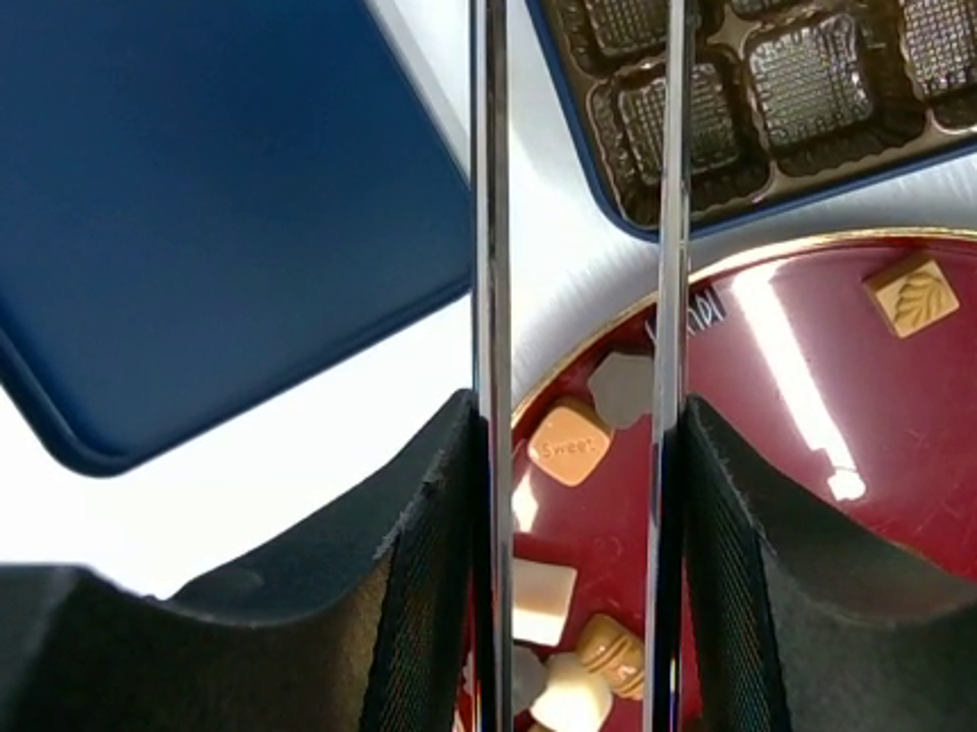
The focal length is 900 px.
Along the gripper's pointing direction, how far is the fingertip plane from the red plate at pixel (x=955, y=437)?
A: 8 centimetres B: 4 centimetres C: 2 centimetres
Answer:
A
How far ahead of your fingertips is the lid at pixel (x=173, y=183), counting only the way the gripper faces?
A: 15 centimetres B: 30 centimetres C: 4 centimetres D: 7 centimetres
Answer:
A
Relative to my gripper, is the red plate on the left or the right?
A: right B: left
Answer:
A
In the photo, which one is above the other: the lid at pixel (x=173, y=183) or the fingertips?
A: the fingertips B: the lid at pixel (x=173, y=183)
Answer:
B
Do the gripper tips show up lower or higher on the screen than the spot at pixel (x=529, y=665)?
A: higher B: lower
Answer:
A
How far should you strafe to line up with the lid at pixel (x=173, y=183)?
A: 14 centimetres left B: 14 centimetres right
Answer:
A
